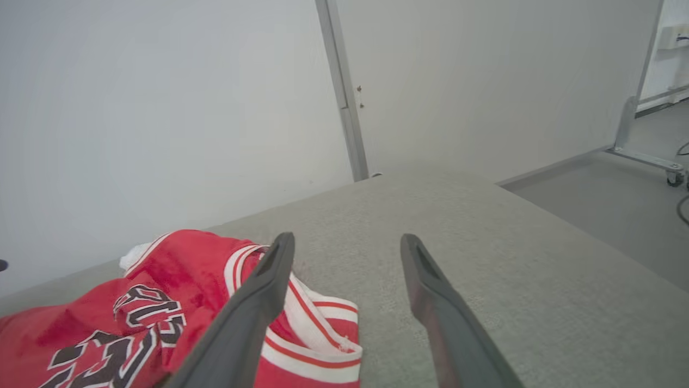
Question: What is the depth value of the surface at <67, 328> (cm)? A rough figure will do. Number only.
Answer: 23

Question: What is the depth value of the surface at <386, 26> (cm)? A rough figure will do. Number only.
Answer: 55

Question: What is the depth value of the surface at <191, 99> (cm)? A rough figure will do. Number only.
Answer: 48

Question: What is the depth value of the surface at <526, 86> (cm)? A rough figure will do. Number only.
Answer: 71

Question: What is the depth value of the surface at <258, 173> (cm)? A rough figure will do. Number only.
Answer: 57

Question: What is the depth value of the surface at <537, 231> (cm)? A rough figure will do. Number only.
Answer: 27

